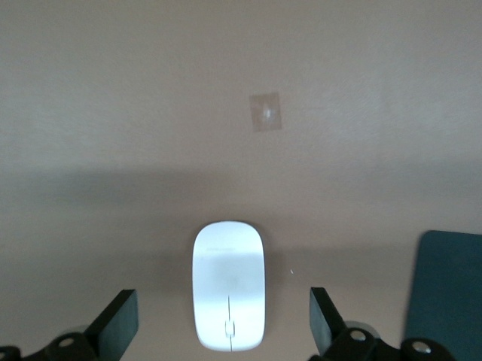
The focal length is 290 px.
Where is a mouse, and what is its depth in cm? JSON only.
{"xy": [228, 285], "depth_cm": 23.5}
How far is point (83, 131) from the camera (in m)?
0.240
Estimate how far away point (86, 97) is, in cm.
23.7
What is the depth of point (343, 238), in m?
0.249
